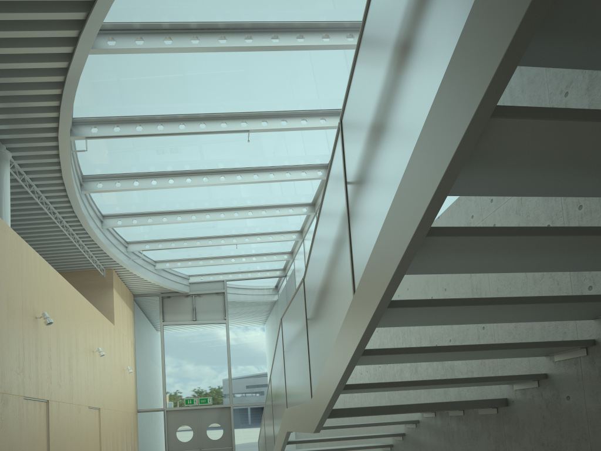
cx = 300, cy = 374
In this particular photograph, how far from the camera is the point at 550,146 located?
1.57m

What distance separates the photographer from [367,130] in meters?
2.26

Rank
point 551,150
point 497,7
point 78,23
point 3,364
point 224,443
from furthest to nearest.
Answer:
point 224,443 → point 3,364 → point 78,23 → point 551,150 → point 497,7

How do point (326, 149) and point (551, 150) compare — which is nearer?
point (551, 150)

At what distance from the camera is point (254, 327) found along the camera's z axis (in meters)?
15.7

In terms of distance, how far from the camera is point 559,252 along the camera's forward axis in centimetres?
216

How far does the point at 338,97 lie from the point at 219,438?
10439 millimetres

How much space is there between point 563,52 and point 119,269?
1235cm

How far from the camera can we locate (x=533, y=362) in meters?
3.63

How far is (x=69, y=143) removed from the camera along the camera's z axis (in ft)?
21.4

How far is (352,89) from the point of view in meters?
2.45

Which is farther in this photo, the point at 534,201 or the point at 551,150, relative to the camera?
the point at 534,201

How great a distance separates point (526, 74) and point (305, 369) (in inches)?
106

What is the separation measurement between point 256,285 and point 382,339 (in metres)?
9.58

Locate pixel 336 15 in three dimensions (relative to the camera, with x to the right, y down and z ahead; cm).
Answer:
(40, -406, 564)

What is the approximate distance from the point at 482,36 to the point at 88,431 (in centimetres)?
932

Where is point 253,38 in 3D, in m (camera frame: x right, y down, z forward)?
(-0.54, -3.82, 5.67)

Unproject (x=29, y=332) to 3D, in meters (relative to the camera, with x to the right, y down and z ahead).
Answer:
(-3.58, -0.56, 6.58)

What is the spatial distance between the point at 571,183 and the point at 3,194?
6.71 metres

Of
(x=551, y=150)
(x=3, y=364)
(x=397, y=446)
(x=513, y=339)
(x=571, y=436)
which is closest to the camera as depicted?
(x=551, y=150)

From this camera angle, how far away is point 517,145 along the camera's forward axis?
1.56 meters

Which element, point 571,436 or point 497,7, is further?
point 571,436

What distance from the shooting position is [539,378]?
347 centimetres
